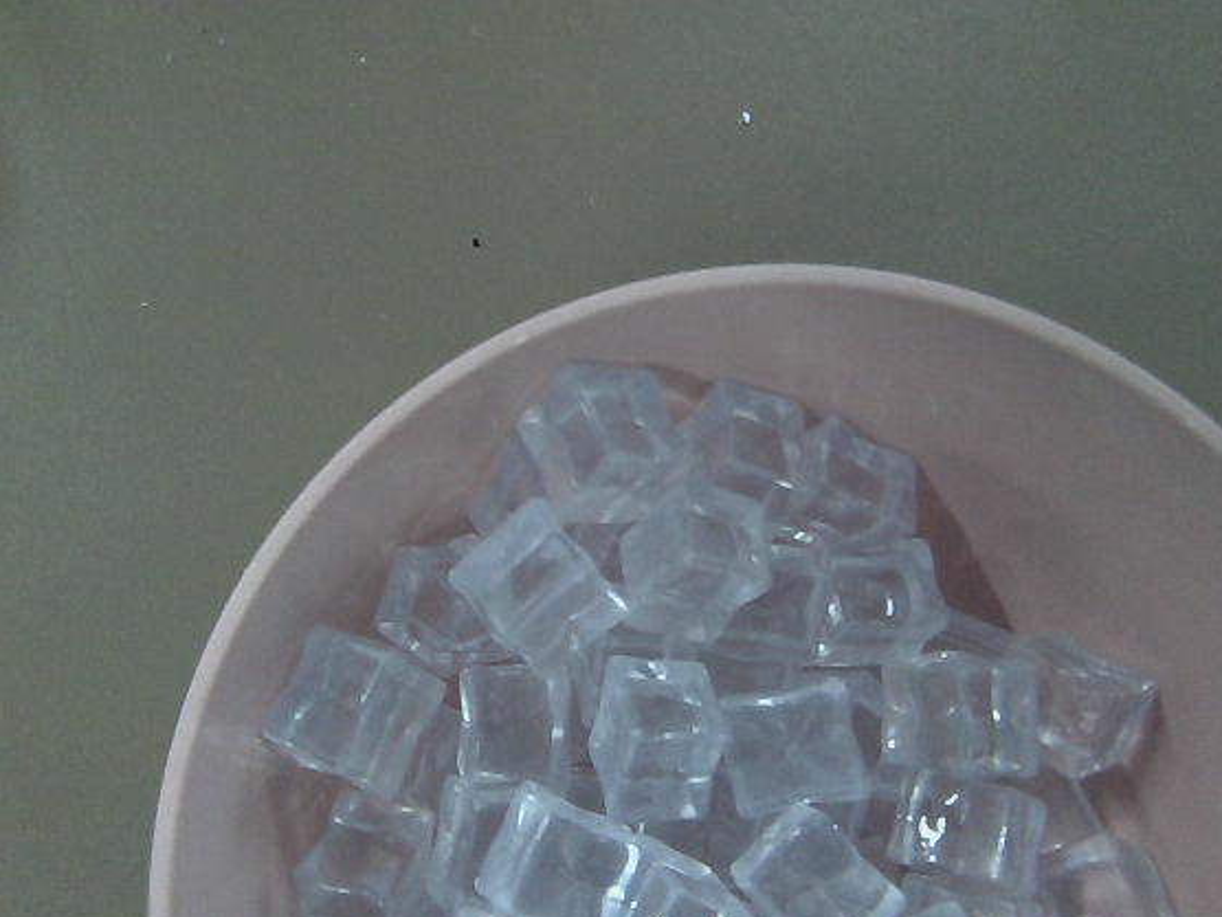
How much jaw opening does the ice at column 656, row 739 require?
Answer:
around 2.4 cm
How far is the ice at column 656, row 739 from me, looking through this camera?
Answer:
around 18.7 cm
